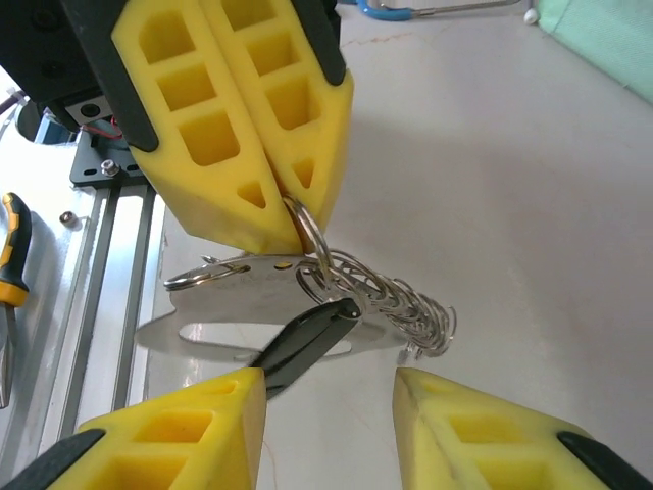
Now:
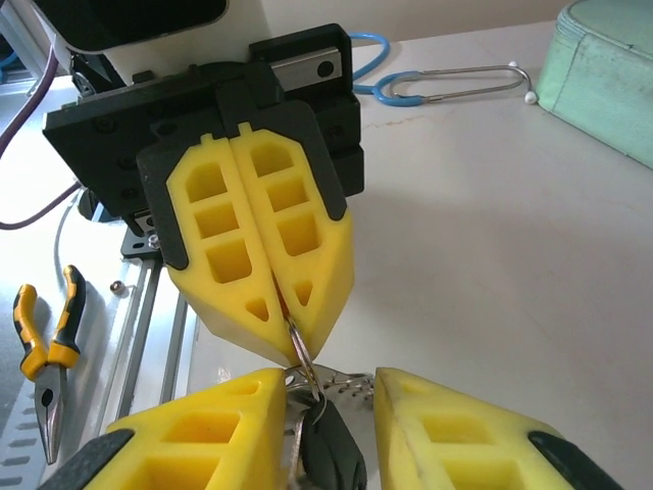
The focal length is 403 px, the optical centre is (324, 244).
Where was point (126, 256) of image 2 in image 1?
[76, 184]
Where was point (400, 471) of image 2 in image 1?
on the gripper
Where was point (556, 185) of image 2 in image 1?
[550, 117]
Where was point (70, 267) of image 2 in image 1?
[11, 196]
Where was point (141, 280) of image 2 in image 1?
[95, 211]
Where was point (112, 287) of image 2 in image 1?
[62, 218]
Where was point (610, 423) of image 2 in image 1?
[583, 363]
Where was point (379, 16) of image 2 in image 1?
out of view
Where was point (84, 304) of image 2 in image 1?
[30, 237]
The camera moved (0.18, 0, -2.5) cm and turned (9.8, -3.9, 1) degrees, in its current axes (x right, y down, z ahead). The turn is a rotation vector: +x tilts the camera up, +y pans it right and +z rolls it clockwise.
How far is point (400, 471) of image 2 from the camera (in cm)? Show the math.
Same point in image 1: it moves with the camera, so can't triangulate
Depth ≈ 6.6 cm
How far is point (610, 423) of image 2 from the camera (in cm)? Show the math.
Same point in image 1: (583, 363)
Lens distortion: small
With the camera's turn undone = (583, 363) rotated by (-9.8, 3.9, -1) degrees = (647, 446)
Shift in x = 647 - 610 = 37 px
Pixels from centre = 647 - 324 = 323 px
Depth = (focal length × move right - pixels from centre × move ahead) / shift = (403 × 0.18 - 323 × (-2.5)) / 37 = (72.54 - (-807.5)) / 37 = 880.04 / 37 = 23.8 cm
